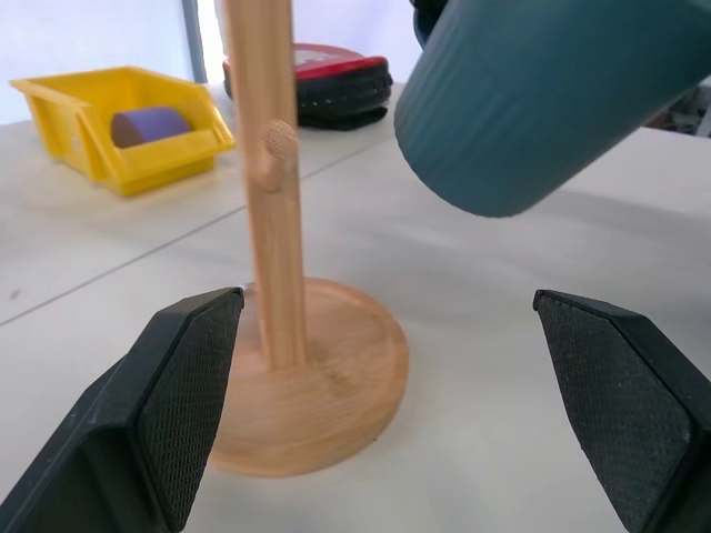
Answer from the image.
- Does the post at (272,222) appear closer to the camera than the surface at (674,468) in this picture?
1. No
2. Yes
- 1
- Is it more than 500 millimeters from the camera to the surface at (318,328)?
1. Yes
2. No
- 2
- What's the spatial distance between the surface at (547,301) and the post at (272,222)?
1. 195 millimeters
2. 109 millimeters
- 2
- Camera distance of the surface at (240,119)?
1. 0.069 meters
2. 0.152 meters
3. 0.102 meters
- 2
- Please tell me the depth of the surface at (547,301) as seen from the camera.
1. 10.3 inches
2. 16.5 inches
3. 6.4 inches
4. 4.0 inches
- 4
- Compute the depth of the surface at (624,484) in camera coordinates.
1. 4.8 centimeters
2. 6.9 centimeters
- 2
